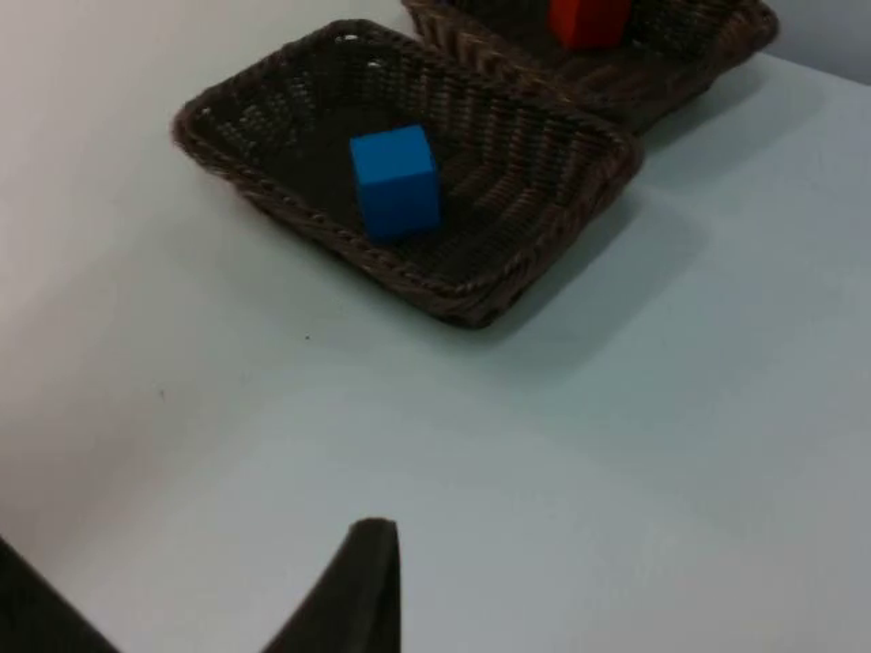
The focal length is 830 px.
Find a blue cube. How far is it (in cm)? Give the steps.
Pixel: (396, 181)
Opposite edges: (386, 131), (407, 235)
Size in pixels = √((407 − 386)² + (235 − 131)²) = 106 px
Physical size ≈ 7.0 cm
Depth = focal length × physical size ÷ size in pixels = 830 × 7.0 ÷ 106 = 54.8 cm
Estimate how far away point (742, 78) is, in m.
0.693
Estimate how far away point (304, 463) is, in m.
0.464
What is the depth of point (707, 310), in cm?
52.4
